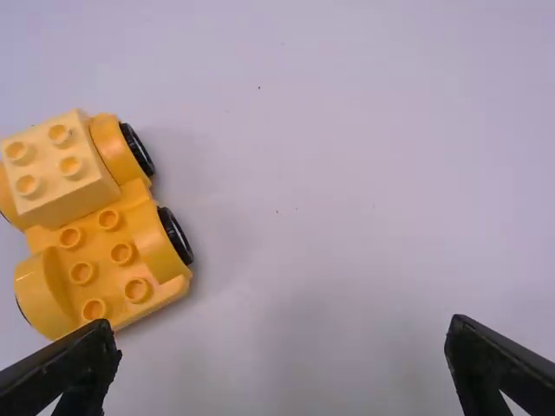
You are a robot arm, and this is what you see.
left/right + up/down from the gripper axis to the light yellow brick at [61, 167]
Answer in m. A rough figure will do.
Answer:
Left: 0.08 m, up: 0.03 m.
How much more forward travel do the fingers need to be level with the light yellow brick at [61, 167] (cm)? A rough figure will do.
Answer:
5 cm.
